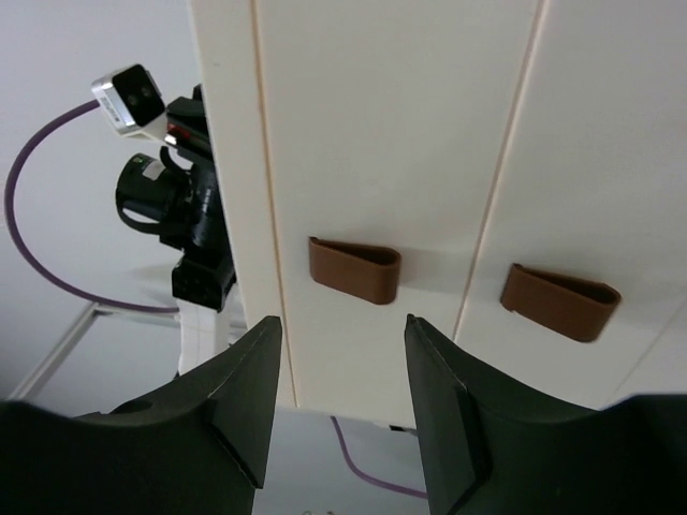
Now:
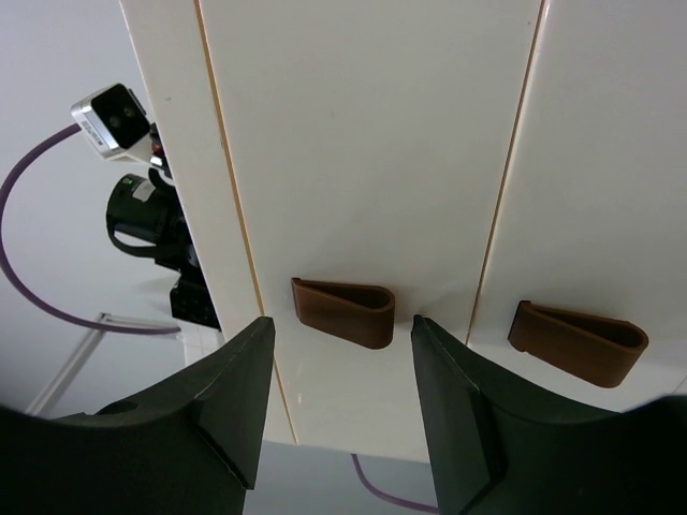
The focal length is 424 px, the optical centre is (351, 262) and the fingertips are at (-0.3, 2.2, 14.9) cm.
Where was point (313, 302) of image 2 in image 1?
[327, 260]
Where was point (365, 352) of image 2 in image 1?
[371, 307]
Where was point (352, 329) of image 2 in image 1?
[361, 286]
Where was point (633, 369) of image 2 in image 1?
[609, 324]
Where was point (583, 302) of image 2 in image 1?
[563, 264]
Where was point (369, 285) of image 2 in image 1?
[379, 246]
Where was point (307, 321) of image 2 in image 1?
[320, 279]
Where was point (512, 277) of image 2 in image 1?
[506, 241]
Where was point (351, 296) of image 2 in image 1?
[362, 254]
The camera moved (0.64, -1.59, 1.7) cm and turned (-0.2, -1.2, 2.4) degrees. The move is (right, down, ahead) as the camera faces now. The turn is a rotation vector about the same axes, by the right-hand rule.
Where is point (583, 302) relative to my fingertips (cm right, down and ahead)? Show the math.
Same point in image 1: (563, 264)
Lens distortion: small
With the camera's turn undone = (563, 264) rotated by (0.2, 1.2, -2.4) degrees = (574, 253)
Parallax in y = 253 - 302 = -49 px
Pixels from centre = 253 - 262 = -9 px
Depth = (focal length * move down - pixels from centre * move ahead) / parallax = (424 * (-1.59) - (-9) * 1.7) / (-49) = (-674.16 - (-15.3)) / (-49) = -658.86 / (-49) = 13.4 cm
Right of the camera = (x - centre x) * depth / focal length = (583 - 351) * 13.4 / 424 = 7.3 cm
Down from the camera = (y - centre y) * depth / focal length = (302 - 262) * 13.4 / 424 = 1.3 cm
Offset = (right, down, depth) - fingertips = (7.3, 1.3, 13.4) - (-0.3, 2.2, 14.9) = (7.6, -0.9, -1.5) cm
Is that point where the fingertips would close? no
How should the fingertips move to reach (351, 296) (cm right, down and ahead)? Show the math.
Same point in image 1: (362, 254)
Lens distortion: small
With the camera's turn undone = (362, 254) rotated by (0.2, 1.2, -2.4) degrees = (371, 252)
Parallax in y = 252 - 296 = -44 px
Pixels from centre = 252 - 262 = -10 px
Depth = (focal length * move down - pixels from centre * move ahead) / parallax = (424 * (-1.59) - (-10) * 1.7) / (-44) = (-674.16 - (-17)) / (-44) = -657.16 / (-44) = 14.9 cm
Right of the camera = (x - centre x) * depth / focal length = (351 - 351) * 14.9 / 424 = 0.0 cm
Down from the camera = (y - centre y) * depth / focal length = (296 - 262) * 14.9 / 424 = 1.2 cm
Offset = (right, down, depth) - fingertips = (0.0, 1.2, 14.9) - (-0.3, 2.2, 14.9) = (0.3, -1.0, 0.0) cm
Is that point where the fingertips would close? maybe
